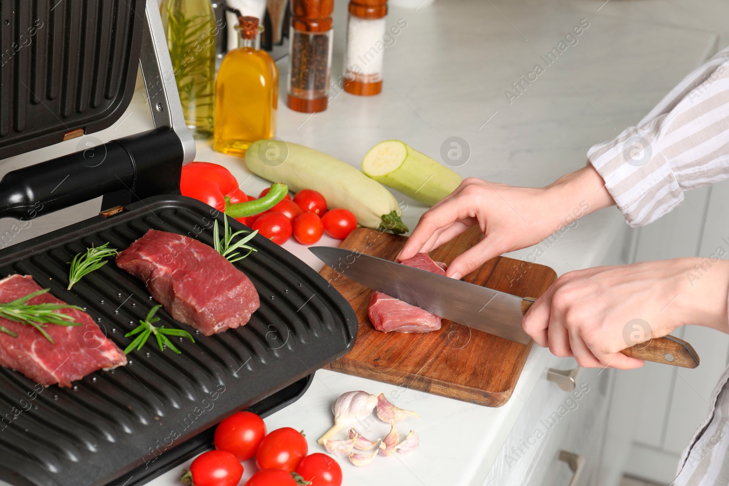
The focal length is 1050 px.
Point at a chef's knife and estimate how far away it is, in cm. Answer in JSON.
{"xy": [472, 302], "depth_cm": 85.5}
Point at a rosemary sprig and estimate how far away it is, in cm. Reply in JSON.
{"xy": [156, 331], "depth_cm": 75.8}
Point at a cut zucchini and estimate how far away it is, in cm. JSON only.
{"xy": [326, 181], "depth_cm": 107.2}
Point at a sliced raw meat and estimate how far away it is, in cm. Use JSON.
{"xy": [191, 280], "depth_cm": 78.5}
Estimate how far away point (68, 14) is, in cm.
78.4
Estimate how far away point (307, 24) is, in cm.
120.0
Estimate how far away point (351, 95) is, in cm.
136.4
